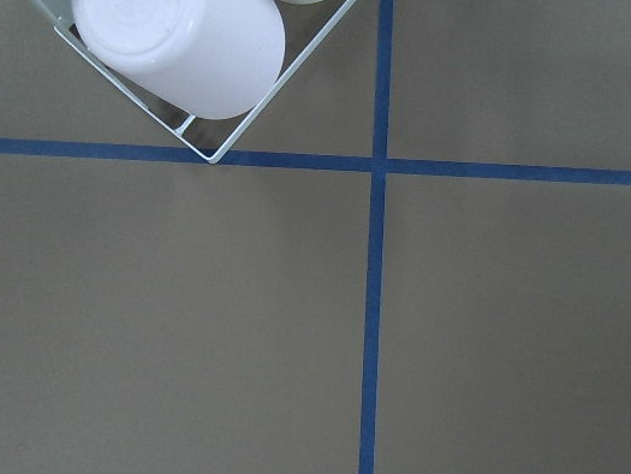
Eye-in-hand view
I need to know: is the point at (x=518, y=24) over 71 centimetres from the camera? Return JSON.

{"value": false}

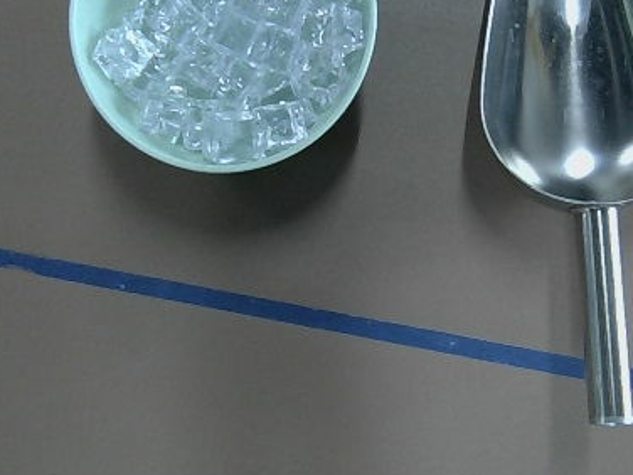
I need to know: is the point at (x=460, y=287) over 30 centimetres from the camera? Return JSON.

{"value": true}

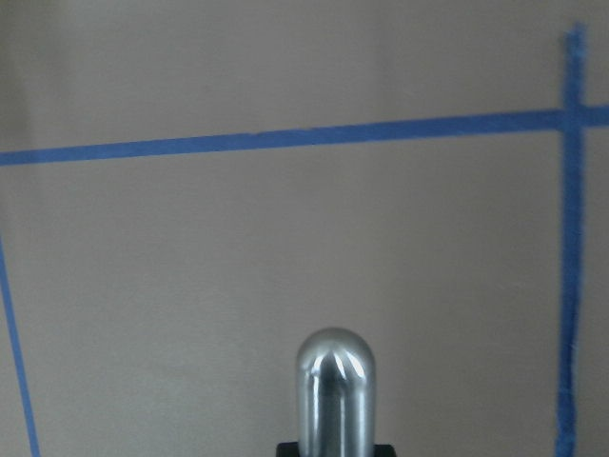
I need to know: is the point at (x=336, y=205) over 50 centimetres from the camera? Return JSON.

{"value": false}

